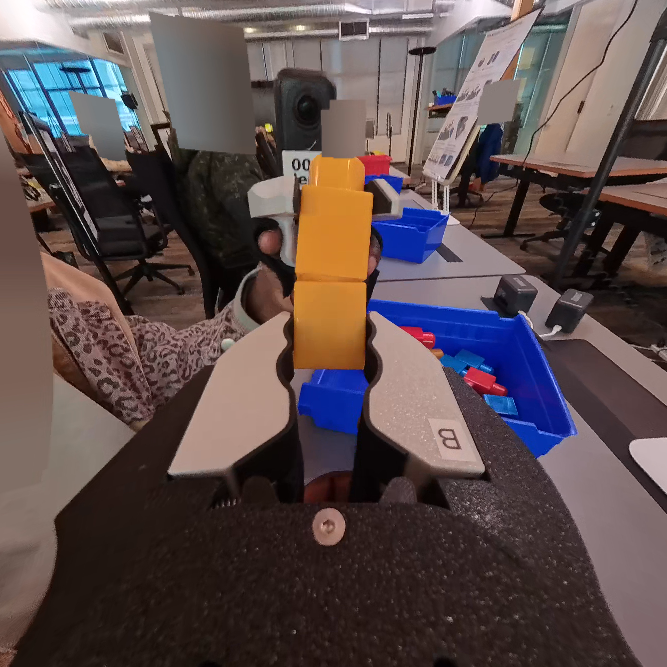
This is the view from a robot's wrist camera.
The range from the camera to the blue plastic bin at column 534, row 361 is 14 inches.
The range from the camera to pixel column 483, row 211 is 152 inches.
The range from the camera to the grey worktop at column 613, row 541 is 11 inches.
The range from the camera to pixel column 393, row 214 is 5 inches.
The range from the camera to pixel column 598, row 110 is 164 inches.
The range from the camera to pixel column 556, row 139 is 188 inches.
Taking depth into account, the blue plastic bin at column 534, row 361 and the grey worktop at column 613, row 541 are 8 inches apart.
